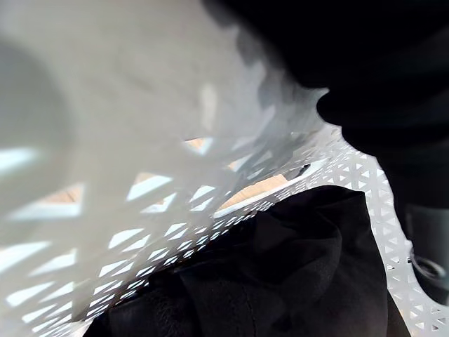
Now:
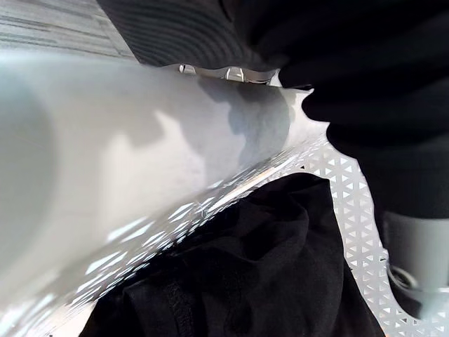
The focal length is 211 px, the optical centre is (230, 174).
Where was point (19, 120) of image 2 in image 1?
out of view
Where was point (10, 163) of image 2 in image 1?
out of view
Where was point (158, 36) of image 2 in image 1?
out of view
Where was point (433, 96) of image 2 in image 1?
on the gripper
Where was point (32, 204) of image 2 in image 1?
out of view
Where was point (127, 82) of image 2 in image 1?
out of view
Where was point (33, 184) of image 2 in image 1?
out of view
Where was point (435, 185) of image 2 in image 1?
out of view
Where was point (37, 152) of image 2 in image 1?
out of view
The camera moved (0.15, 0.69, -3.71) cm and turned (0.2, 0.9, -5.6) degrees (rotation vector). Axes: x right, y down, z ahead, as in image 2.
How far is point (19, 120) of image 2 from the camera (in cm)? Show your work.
In image 1: out of view, so can't triangulate
Depth ≈ 3.5 cm
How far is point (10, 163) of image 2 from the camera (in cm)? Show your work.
In image 1: out of view, so can't triangulate
Depth ≈ 3.6 cm
